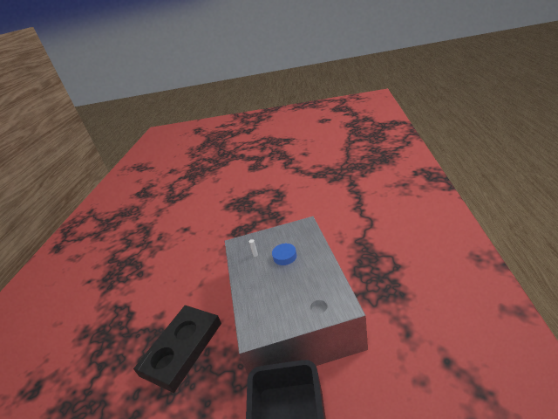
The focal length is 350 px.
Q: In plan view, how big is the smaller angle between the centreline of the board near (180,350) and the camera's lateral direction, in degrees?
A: 64°
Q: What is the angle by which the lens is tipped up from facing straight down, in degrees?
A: 56°
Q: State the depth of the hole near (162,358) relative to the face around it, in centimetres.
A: 1 cm
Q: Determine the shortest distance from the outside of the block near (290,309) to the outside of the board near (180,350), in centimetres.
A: 2 cm
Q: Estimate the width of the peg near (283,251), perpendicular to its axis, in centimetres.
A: 2 cm
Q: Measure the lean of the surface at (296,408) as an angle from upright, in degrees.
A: 90°
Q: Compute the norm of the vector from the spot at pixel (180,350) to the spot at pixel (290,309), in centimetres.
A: 10 cm
